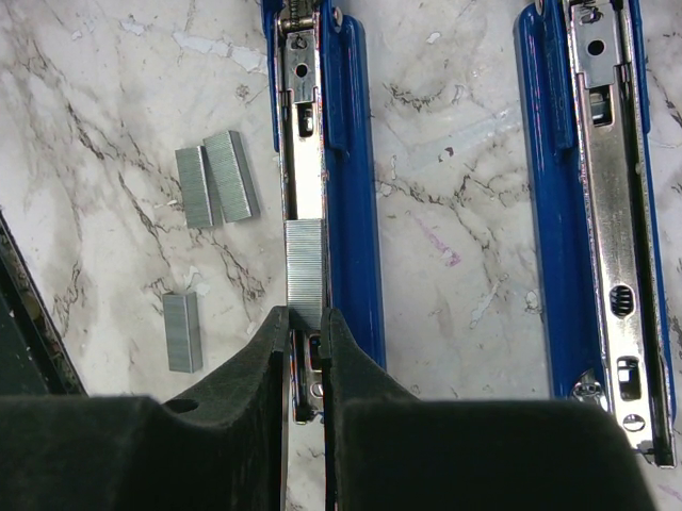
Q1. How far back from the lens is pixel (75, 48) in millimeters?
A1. 201 mm

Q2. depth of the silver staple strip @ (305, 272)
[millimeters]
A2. 146 mm

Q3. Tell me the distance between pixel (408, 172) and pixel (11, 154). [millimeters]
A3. 193 mm

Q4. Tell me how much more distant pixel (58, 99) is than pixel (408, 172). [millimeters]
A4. 36 mm

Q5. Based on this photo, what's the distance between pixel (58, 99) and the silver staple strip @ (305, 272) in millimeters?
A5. 154 mm

